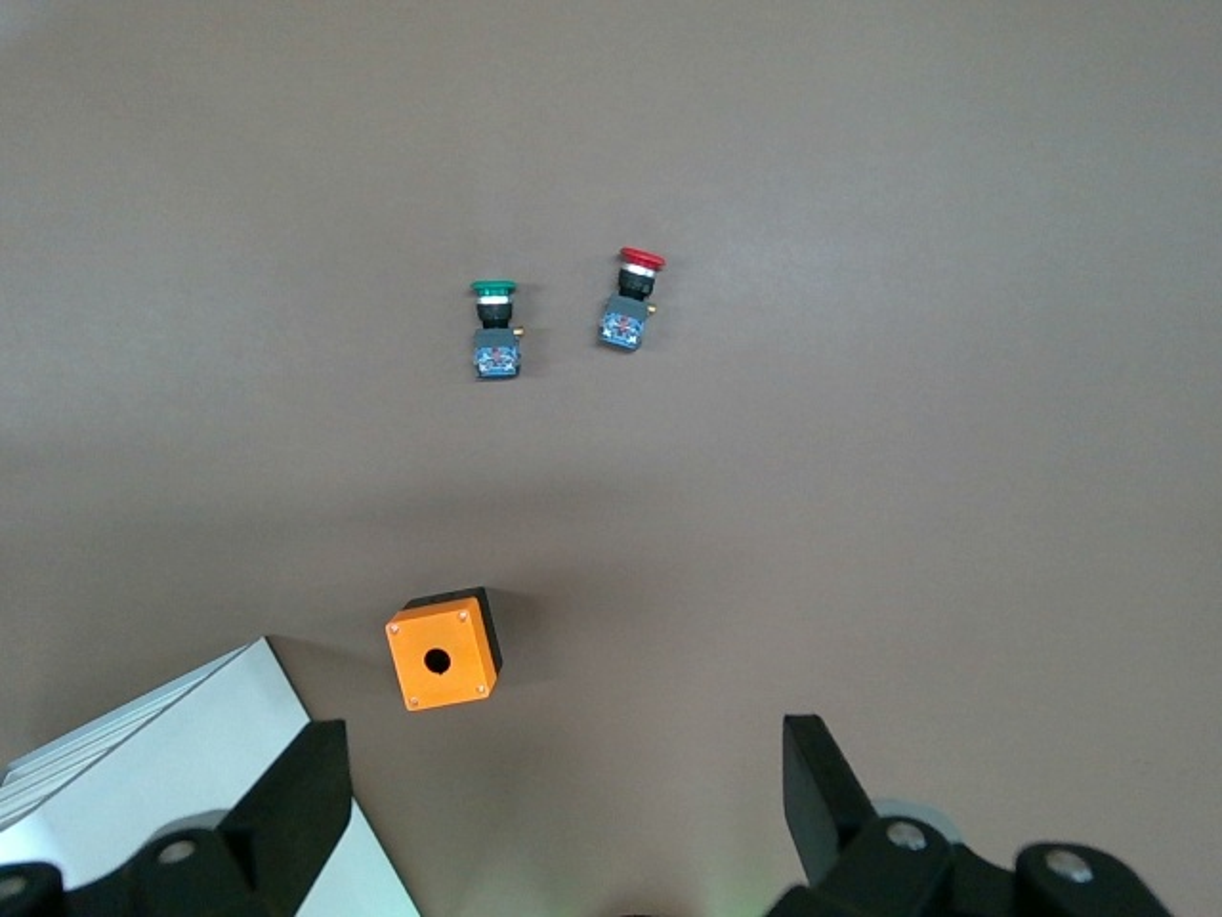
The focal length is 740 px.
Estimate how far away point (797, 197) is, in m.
0.600
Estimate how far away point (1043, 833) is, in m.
0.671
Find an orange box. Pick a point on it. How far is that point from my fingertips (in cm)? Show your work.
Where the fingertips would meet: at (566, 730), depth ≈ 16.4 cm
Orange box: at (443, 639), depth ≈ 60.2 cm
Ahead = object depth - fingertip depth = 60.2 - 16.4 = 43.8 cm
Right of the fingertips ≈ -12.9 cm
Down from the fingertips ≈ 8.5 cm
Distance = √(ahead² + right² + down²) = √(43.8² + (-12.9)² + 8.5²) = 46.4 cm
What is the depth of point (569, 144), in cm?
60.1
